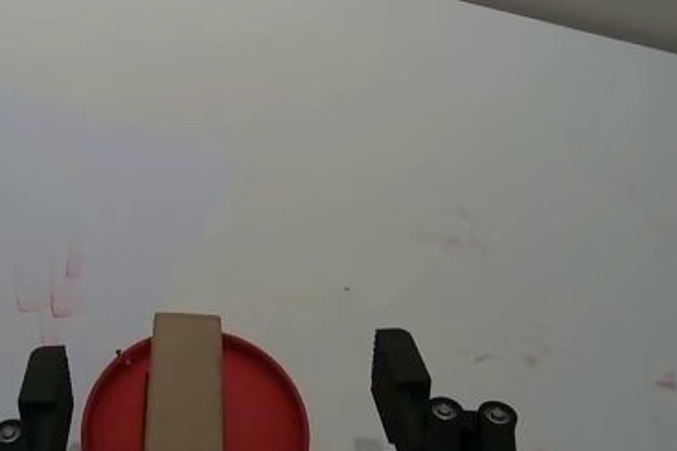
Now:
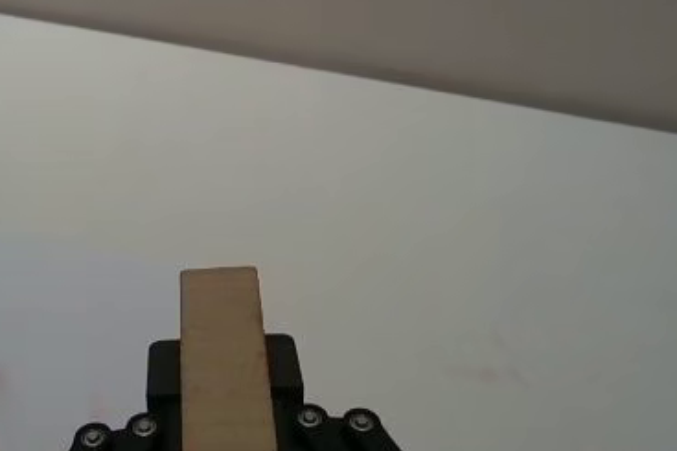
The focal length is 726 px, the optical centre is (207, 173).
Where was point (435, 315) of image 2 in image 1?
[405, 187]
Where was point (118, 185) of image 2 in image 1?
[109, 51]
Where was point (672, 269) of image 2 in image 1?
[639, 165]
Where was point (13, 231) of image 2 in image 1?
[3, 84]
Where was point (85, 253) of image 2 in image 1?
[71, 108]
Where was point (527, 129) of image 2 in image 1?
[516, 32]
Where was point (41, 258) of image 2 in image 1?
[28, 110]
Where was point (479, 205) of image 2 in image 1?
[460, 95]
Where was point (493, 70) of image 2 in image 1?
out of view
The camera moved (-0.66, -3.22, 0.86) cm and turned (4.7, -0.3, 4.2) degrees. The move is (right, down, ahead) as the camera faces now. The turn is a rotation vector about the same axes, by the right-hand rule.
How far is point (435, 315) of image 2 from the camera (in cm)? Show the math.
In image 1: (405, 187)
Lens distortion: small
With the camera's turn undone = (405, 187) rotated by (-4.7, 0.3, -4.2) degrees = (413, 232)
Disparity in y = 232 - 315 = -83 px
Pixels from centre = 232 - 173 = 59 px
Depth = (focal length * move down - pixels from centre * move ahead) / disparity = (726 * (-3.22) - 59 * 0.86) / (-83) = (-2337.72 - 50.74) / (-83) = -2388.46 / (-83) = 28.8 cm
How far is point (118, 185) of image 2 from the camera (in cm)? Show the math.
In image 1: (109, 51)
Lens distortion: small
With the camera's turn undone = (109, 51) rotated by (-4.7, 0.3, -4.2) degrees = (107, 119)
Disparity in y = 119 - 185 = -66 px
Pixels from centre = 119 - 173 = -54 px
Depth = (focal length * move down - pixels from centre * move ahead) / disparity = (726 * (-3.22) - (-54) * 0.86) / (-66) = (-2337.72 - (-46.44)) / (-66) = -2291.28 / (-66) = 34.7 cm
